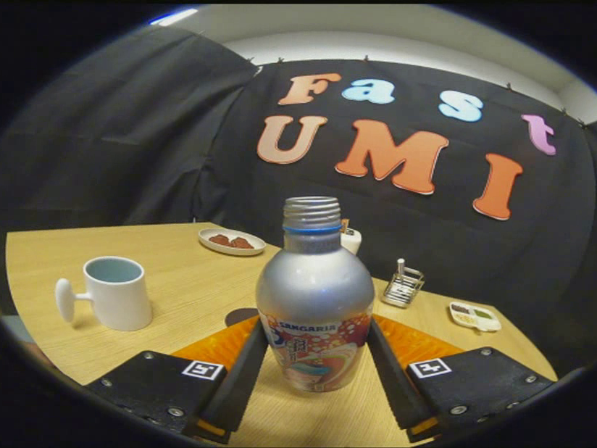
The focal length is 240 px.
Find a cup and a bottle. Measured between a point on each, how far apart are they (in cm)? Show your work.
Cup: pixel (117, 291), depth: about 19.5 cm
Bottle: pixel (314, 306), depth: about 10.2 cm
Difference across the image: about 22.4 cm
Depth difference = 19.5 - 10.2 = 9.3 cm
Straight-line distance = sqrt(difference across the image^2 + depth difference^2) = sqrt(22.4^2 + 9.3^2) = 24.3 cm
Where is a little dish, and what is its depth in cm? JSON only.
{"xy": [474, 317], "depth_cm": 51.8}
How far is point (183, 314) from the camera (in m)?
0.312
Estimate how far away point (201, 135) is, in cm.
92.9
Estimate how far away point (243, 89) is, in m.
1.002
